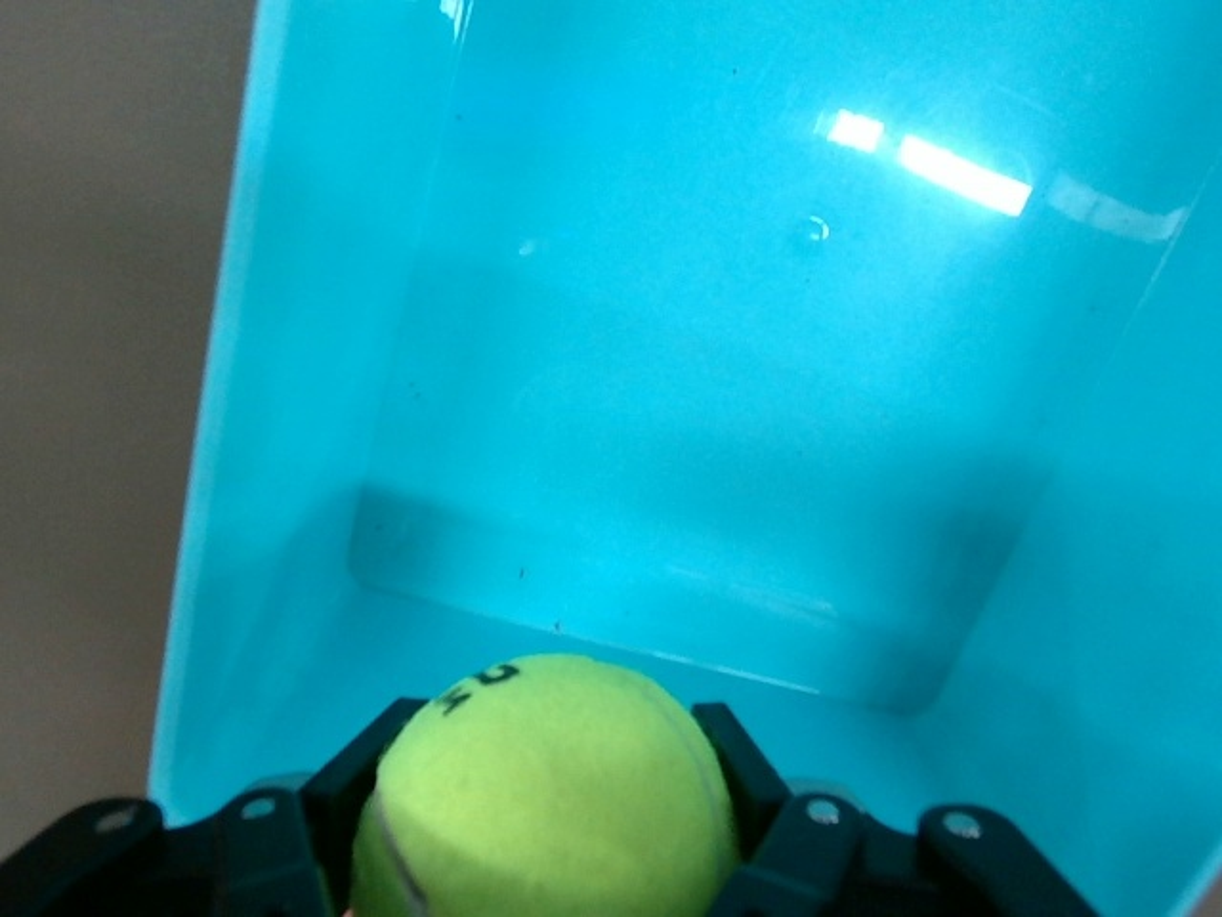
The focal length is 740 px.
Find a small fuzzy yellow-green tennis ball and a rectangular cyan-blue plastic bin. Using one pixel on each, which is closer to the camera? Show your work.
Small fuzzy yellow-green tennis ball: pixel (554, 788), depth: about 10.4 cm
Rectangular cyan-blue plastic bin: pixel (753, 354), depth: about 23.2 cm
Comparison: 10.4 < 23.2
Answer: small fuzzy yellow-green tennis ball
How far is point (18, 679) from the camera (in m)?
0.257
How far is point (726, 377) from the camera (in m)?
0.234
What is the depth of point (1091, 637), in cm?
21.5
